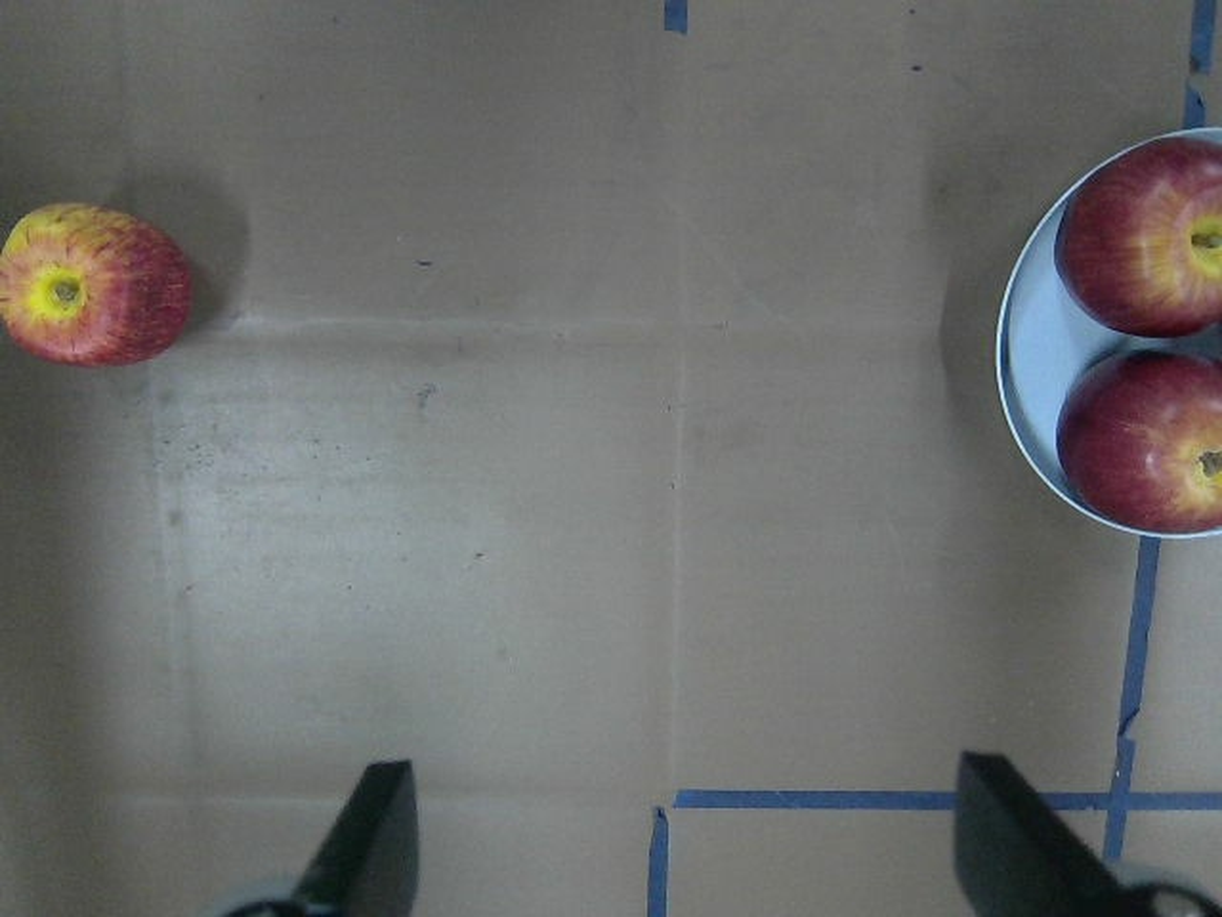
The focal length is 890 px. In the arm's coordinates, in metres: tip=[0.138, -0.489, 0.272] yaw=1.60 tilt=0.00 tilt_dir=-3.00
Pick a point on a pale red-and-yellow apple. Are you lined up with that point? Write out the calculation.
Pale red-and-yellow apple: pixel (96, 285)
Going straight down, the gripper lands at: (644, 524)
Offset right in the picture ≈ -0.215 m
Offset up in the picture ≈ 0.113 m
Picture right, in the arm's axes = (cos(yaw), sin(yaw)) = (cos(1.60), sin(1.60)) = (-0.029, 1.000)
Picture up, in the arm's axes = (-sin(yaw), cos(yaw)) = (-1.000, -0.029)
Move = offset right × picture right + offset up × picture up = -0.215 × (-0.029, 1.000) + 0.113 × (-1.000, -0.029) = (-0.107, -0.218) m
New position = tip + move = (0.138, -0.489) + (-0.107, -0.218) = (0.031, -0.707) m
Length of the move = √((-0.107)² + (-0.218)²) = 0.243 m
Lined up (within 0.02 m)? 0.243 ≥ 0.02, so no
